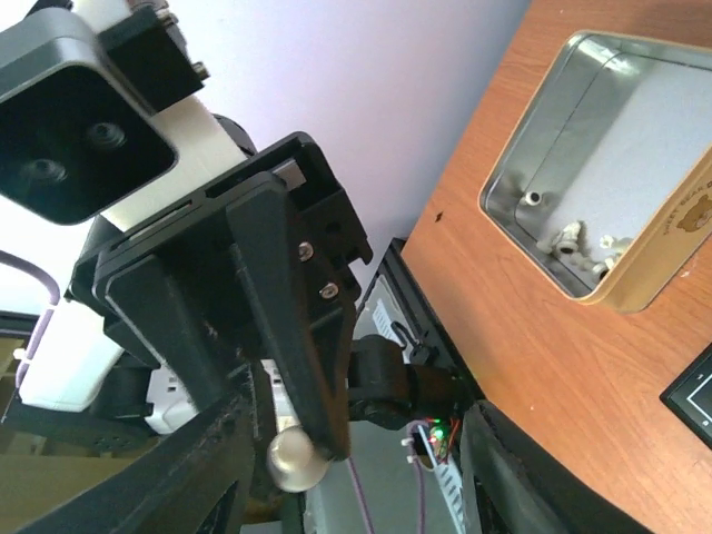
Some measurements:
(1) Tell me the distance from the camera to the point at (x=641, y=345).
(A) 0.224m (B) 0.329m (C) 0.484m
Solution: (B) 0.329m
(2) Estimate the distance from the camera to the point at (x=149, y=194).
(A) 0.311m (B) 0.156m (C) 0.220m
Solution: (B) 0.156m
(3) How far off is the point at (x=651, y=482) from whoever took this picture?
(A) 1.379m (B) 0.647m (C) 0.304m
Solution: (C) 0.304m
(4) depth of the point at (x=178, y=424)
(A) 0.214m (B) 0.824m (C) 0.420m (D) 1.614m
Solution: (C) 0.420m
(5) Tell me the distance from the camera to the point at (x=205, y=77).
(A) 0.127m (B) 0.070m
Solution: (A) 0.127m
